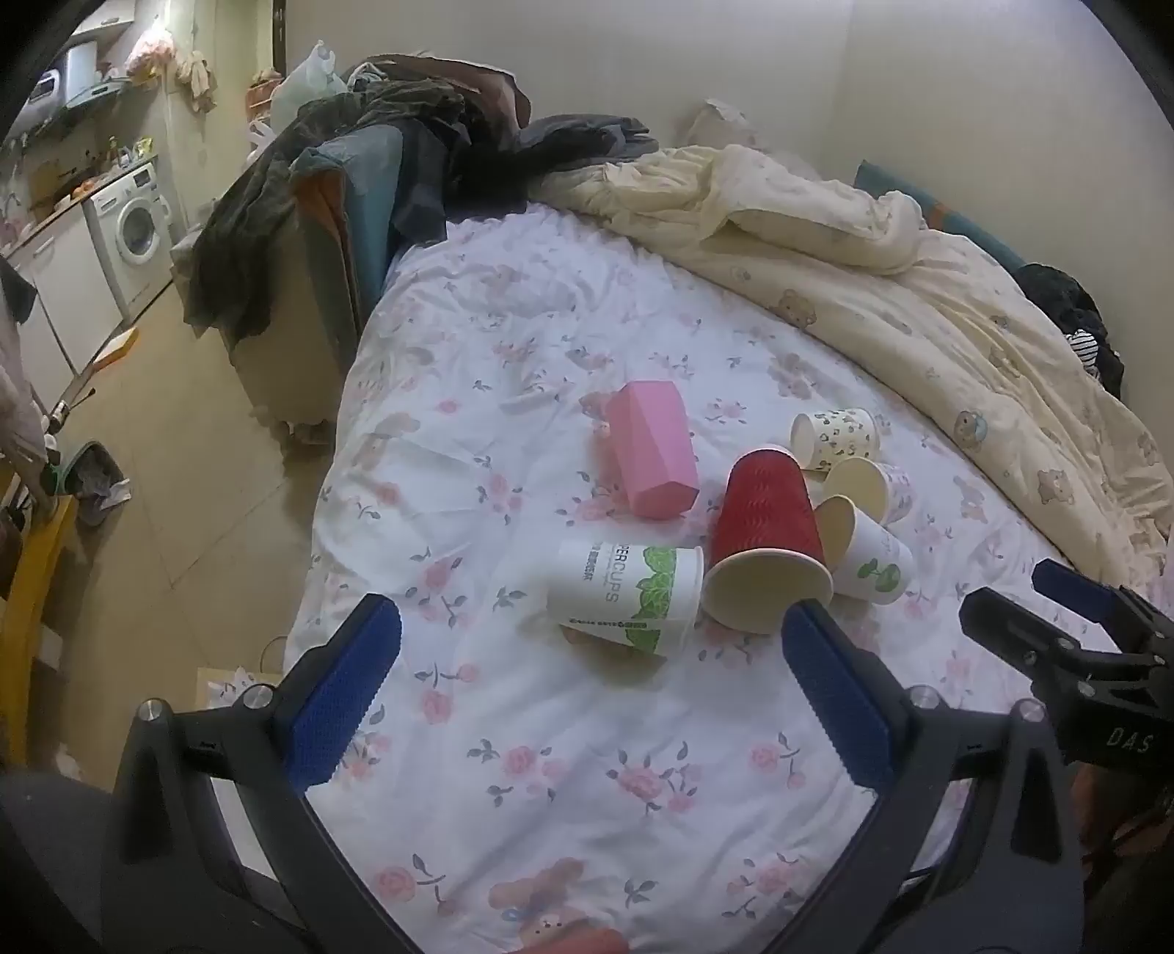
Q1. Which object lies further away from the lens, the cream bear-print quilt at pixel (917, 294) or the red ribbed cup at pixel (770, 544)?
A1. cream bear-print quilt

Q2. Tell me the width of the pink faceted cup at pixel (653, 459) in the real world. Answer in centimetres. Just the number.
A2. 6.1

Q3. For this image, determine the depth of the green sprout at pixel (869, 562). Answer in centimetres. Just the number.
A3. 26.6

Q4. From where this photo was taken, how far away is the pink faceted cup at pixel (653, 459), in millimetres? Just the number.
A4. 320

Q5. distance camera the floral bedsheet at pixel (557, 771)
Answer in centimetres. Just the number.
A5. 20.6

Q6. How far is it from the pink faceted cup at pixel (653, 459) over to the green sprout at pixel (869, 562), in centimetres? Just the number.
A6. 17.4

